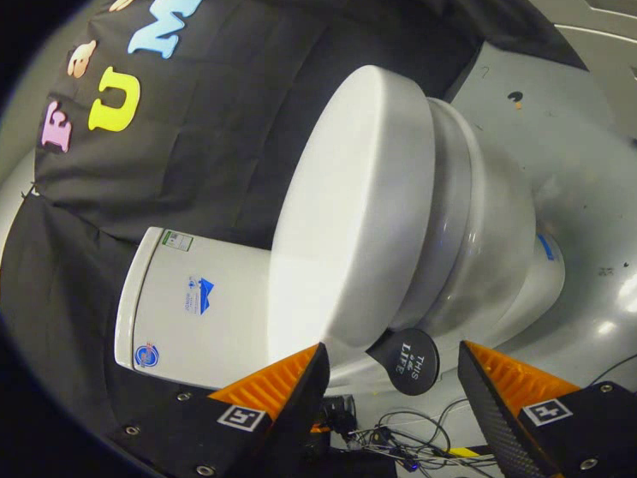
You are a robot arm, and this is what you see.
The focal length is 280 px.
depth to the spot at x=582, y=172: 33.7cm
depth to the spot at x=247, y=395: 9.7cm
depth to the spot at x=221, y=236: 121.1cm
